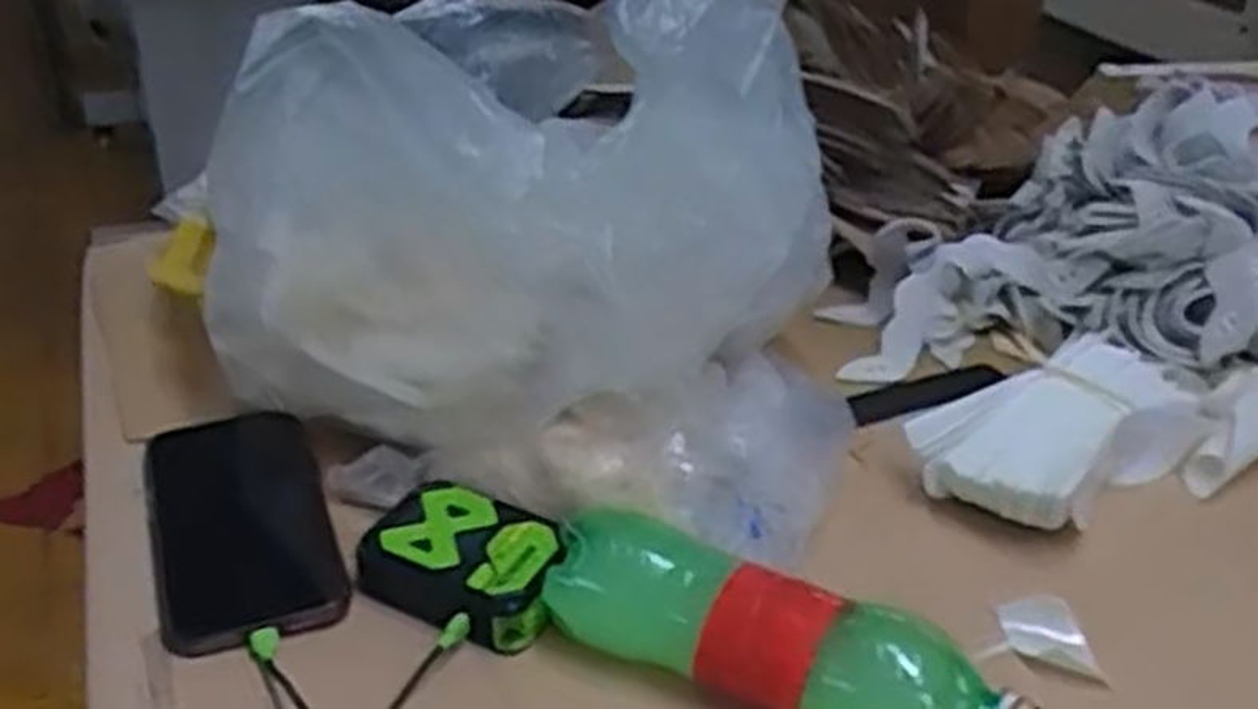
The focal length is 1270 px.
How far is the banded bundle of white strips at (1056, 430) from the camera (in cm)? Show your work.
Edges: (931, 496), (1174, 381)
Physical size ≈ 13.9 cm
Size in pixels = √((1174 - 931)² + (496 - 381)²) = 269 px
Depth = focal length × physical size / size in pixels = 1270 × 13.9 / 269 = 65.6 cm
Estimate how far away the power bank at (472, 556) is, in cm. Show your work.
Edges: (360, 539), (548, 618)
Physical size ≈ 9.3 cm
Size in pixels = √((548 - 360)² + (618 - 539)²) = 204 px
Depth = focal length × physical size / size in pixels = 1270 × 9.3 / 204 = 57.9 cm
